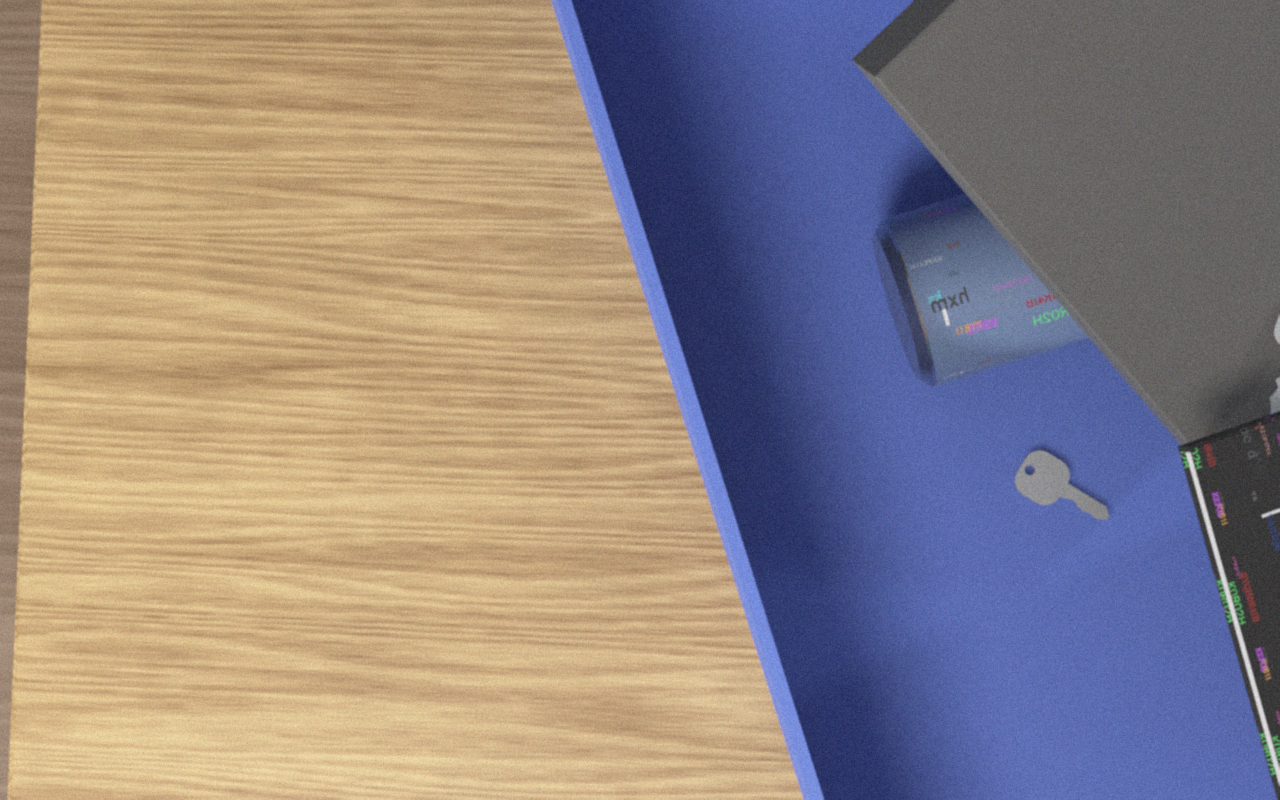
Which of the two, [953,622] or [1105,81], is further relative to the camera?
[953,622]

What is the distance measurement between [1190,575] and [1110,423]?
0.07 meters

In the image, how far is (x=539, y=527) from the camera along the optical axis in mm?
1219

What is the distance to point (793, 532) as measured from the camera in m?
1.22

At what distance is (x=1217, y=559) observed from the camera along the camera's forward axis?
44.37 inches

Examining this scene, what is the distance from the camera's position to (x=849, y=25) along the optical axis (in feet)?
4.00

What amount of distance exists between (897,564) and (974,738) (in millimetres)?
74

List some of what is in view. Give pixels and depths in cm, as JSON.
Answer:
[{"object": "key", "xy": [1053, 484], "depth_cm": 121.3}]

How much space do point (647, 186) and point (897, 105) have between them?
17.1 centimetres

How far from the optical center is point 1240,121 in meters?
1.11

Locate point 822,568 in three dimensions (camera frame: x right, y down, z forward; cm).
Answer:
(7.1, 6.6, 121.5)

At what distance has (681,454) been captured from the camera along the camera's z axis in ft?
4.00

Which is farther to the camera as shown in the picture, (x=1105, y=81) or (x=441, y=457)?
(x=441, y=457)

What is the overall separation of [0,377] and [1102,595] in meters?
0.92

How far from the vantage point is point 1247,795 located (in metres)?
1.21

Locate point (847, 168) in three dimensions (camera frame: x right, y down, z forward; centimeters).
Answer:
(8.1, -9.0, 121.8)

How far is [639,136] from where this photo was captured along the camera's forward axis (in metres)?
1.22
